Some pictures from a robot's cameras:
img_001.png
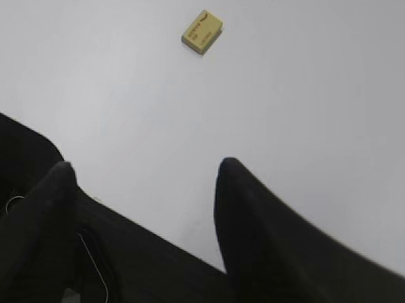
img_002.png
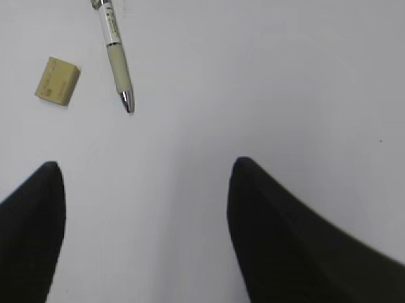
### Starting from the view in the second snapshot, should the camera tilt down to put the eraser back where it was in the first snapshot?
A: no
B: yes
B

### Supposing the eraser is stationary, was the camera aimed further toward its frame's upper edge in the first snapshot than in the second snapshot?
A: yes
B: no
B

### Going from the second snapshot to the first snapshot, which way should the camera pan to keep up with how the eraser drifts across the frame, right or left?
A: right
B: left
A

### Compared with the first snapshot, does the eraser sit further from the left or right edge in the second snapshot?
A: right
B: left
A

